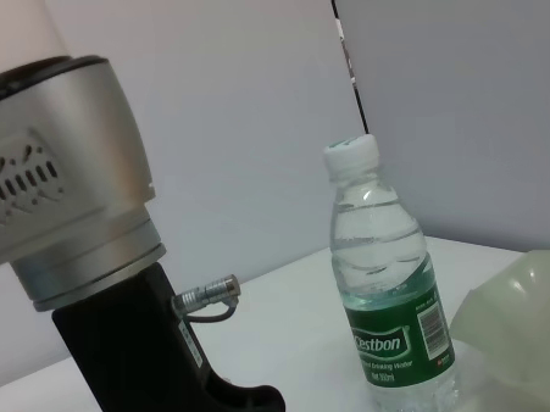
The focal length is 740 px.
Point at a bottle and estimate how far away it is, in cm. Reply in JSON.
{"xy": [390, 294], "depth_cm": 43.2}
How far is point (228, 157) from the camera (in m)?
0.84
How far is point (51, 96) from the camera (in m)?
0.23
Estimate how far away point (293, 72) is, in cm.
84.8
